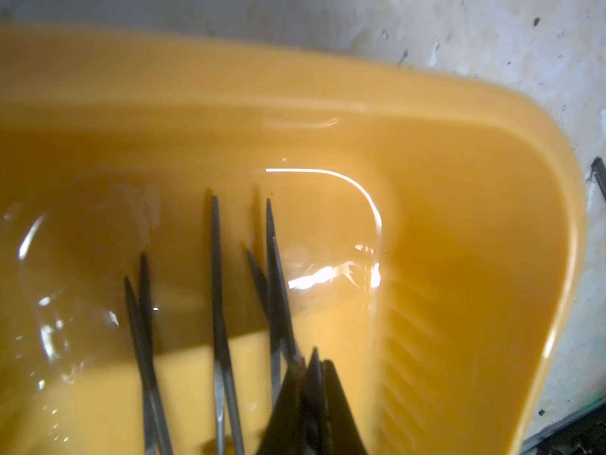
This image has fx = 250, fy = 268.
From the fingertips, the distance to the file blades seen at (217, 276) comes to 51 millimetres.
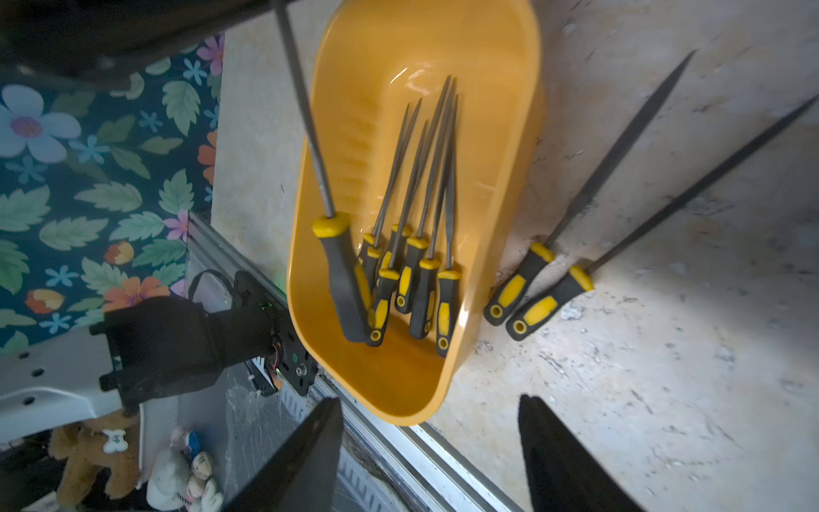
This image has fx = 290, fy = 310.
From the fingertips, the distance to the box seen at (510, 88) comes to 188 millimetres.
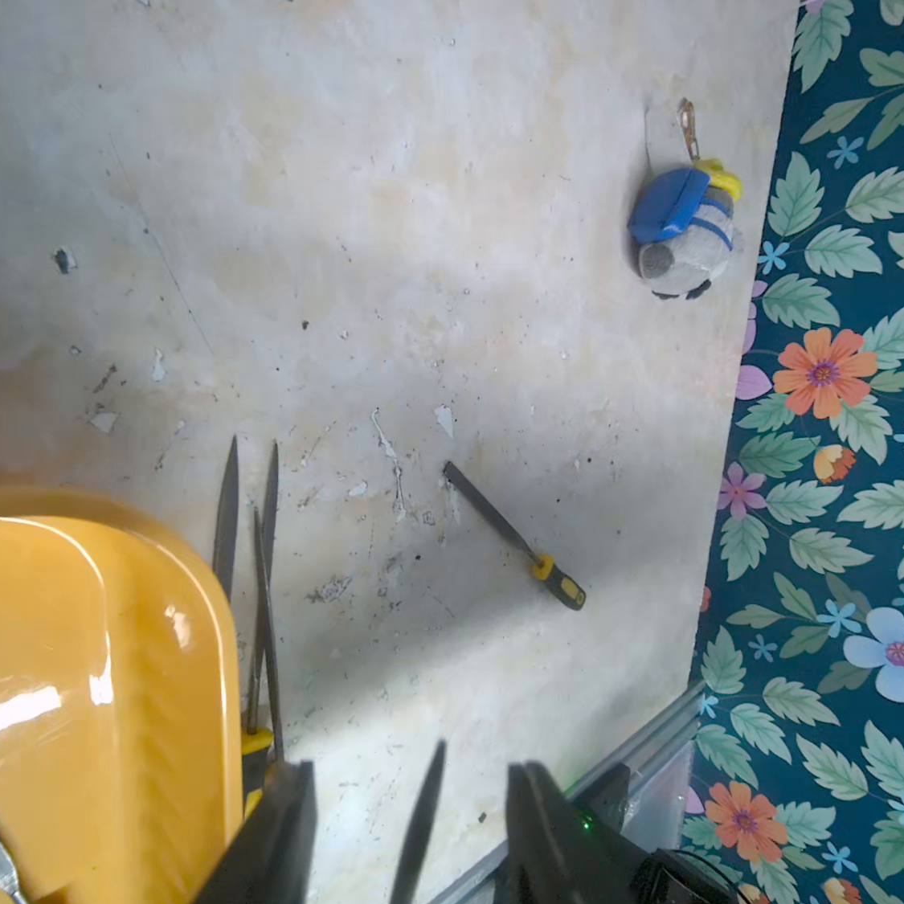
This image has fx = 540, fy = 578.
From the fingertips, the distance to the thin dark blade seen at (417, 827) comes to 277 millimetres.
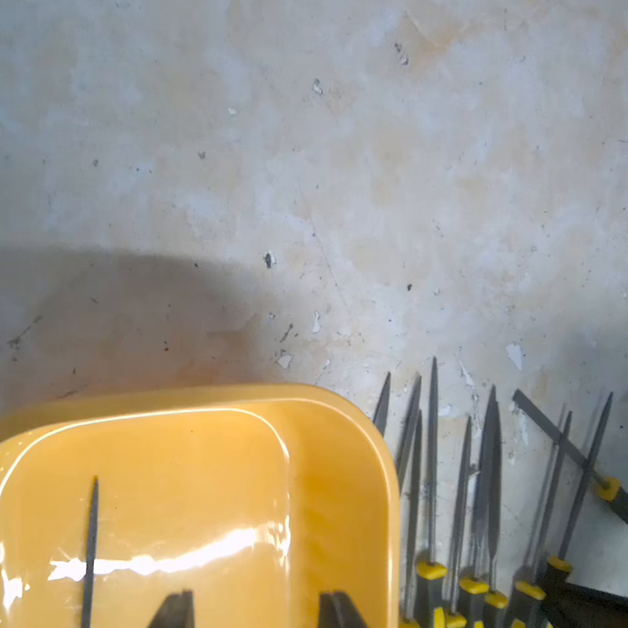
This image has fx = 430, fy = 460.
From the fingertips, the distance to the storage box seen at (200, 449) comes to 113 millimetres.
